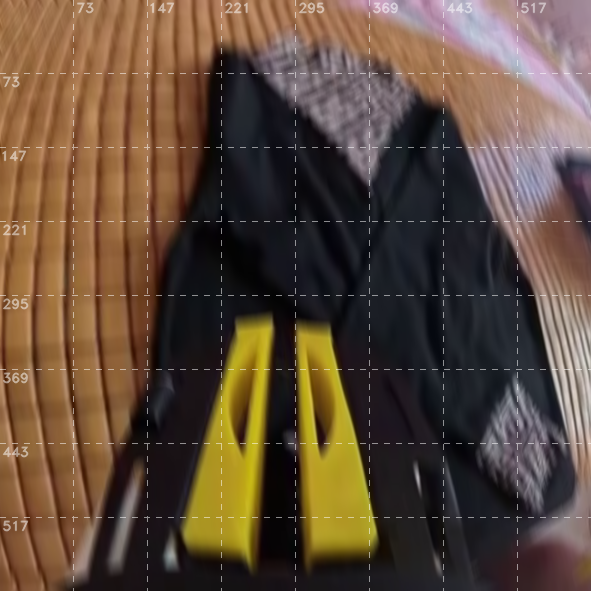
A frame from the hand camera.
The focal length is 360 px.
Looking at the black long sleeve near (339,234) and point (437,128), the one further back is point (437,128).
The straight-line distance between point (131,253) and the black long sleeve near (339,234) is 7 in.
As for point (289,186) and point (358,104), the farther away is point (358,104).
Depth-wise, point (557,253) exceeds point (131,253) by 9 in.
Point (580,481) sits 14 in from the camera.
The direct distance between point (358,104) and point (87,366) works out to 15 in.
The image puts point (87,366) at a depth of 8 in.
